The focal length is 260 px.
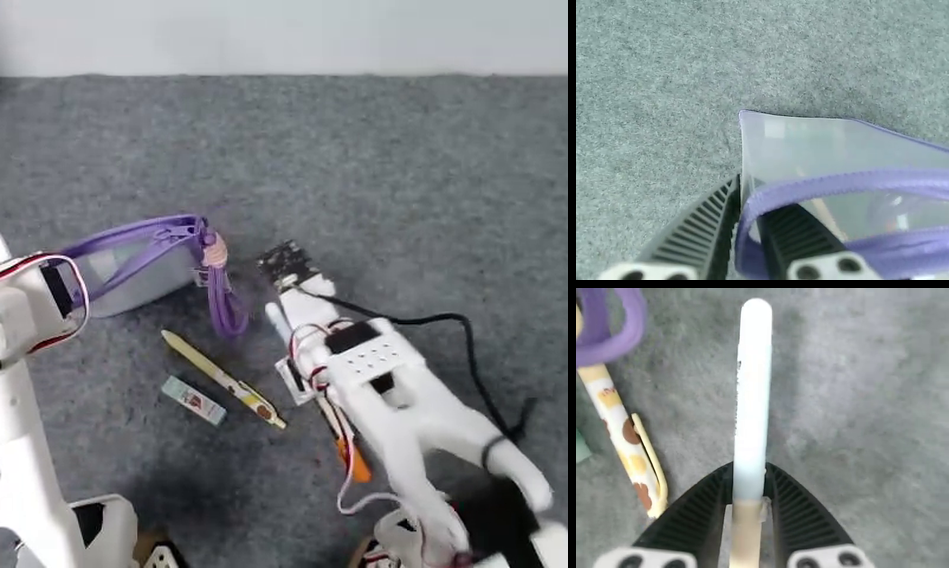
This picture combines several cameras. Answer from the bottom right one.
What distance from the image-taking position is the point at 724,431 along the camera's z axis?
13.3 cm

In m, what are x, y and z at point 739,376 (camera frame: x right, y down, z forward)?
(-0.012, -0.021, 0.108)

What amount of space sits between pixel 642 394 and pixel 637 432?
1.9 cm

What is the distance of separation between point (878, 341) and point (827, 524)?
0.297 feet

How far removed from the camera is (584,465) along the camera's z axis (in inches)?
5.27

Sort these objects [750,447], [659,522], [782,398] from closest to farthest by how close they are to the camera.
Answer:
1. [659,522]
2. [750,447]
3. [782,398]

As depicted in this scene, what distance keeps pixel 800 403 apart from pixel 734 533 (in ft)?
0.226

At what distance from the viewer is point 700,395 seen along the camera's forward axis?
130 millimetres

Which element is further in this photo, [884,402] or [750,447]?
[884,402]

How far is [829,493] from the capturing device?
0.140 m

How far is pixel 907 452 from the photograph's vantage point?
137 millimetres

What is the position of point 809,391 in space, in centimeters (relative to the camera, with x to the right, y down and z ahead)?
(2.1, -1.8, 13.1)

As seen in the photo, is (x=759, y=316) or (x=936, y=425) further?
(x=936, y=425)

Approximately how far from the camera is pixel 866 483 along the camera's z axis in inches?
5.49

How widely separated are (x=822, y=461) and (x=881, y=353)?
6.1 centimetres

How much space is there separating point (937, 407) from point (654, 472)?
5.76 inches

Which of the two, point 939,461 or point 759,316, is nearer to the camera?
point 759,316

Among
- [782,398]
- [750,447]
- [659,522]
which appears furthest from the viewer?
[782,398]

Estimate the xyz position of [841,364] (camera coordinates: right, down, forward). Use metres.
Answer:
(0.036, -0.031, 0.129)

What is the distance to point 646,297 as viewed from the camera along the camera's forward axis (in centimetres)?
12.2

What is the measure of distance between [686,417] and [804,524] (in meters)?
0.077

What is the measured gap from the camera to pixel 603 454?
0.133 meters

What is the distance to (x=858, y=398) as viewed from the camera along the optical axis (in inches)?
5.20
